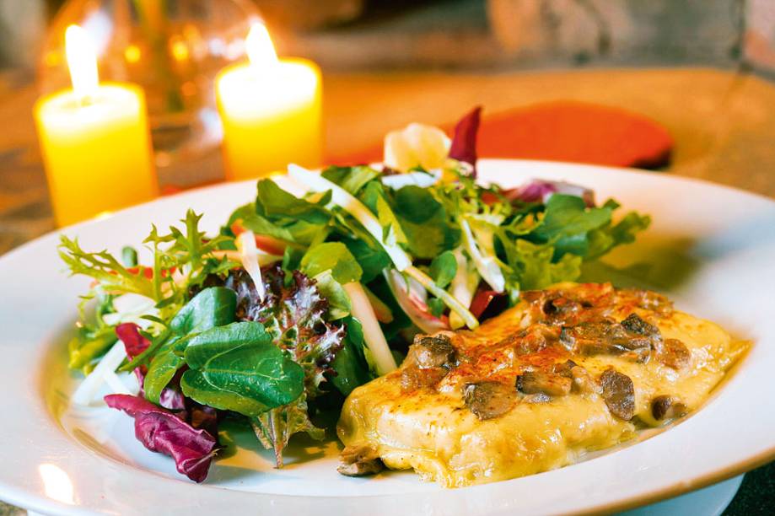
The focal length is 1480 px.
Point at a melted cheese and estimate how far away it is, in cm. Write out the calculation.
Location: (527, 426)
Edges: (345, 443), (743, 348)
Size in the image = √((743 - 345)² + (443 - 348)²) = 409 px
True size ≈ 12.3 cm
Depth = focal length · true size / size in the image = 1480 · 12.3 / 409 = 44.5 cm
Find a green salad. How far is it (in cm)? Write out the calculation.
Location: (321, 287)
Edges: (77, 393), (646, 216)
Size in the image = √((646 - 77)² + (393 - 216)²) = 596 px
True size ≈ 20.9 cm
Depth = focal length · true size / size in the image = 1480 · 20.9 / 596 = 51.9 cm
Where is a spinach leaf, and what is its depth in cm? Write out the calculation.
Location: (240, 369)
Edges: (184, 357), (303, 383)
Size in the image = √((303 - 184)² + (383 - 357)²) = 122 px
True size ≈ 3.8 cm
Depth = focal length · true size / size in the image = 1480 · 3.8 / 122 = 46.1 cm
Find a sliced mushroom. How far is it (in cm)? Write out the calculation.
Location: (605, 340)
Edges: (560, 333), (650, 347)
Size in the image = √((650 - 560)² + (347 - 333)²) = 91 px
True size ≈ 2.9 cm
Depth = focal length · true size / size in the image = 1480 · 2.9 / 91 = 47.2 cm
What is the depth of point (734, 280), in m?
0.538
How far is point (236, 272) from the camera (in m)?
0.508
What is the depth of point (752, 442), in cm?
40.9
